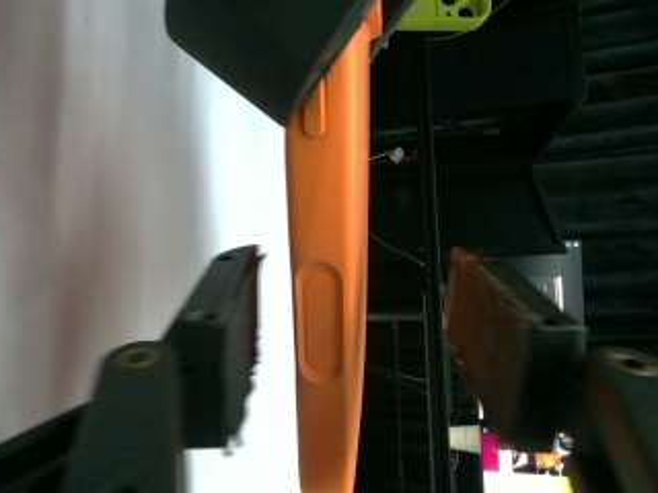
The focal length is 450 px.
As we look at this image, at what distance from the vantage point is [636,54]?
2155 mm

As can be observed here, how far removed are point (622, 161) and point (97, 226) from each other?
251.2cm

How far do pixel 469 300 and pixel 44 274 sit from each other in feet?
0.359

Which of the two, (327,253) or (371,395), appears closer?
(327,253)

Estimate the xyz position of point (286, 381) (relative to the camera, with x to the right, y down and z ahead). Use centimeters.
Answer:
(-2.8, 8.9, 29.4)

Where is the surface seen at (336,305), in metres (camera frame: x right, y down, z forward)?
(0.001, 0.011, 0.083)

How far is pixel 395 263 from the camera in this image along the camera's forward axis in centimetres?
152.0

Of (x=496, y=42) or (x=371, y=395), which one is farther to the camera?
(x=371, y=395)

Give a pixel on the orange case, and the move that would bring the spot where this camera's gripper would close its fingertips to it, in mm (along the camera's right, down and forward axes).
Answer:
(327,255), offset (-4, -5, -32)

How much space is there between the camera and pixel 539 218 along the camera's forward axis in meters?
1.312

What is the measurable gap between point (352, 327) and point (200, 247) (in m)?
0.130

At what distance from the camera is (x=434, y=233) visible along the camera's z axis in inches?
42.38

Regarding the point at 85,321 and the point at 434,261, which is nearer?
the point at 85,321

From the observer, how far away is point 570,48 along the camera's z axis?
3.505 ft

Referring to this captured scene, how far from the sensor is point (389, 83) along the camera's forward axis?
3.988 ft

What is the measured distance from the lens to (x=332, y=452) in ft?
0.304

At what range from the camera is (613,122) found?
2.157 m

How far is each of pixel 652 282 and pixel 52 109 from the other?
2.603 metres
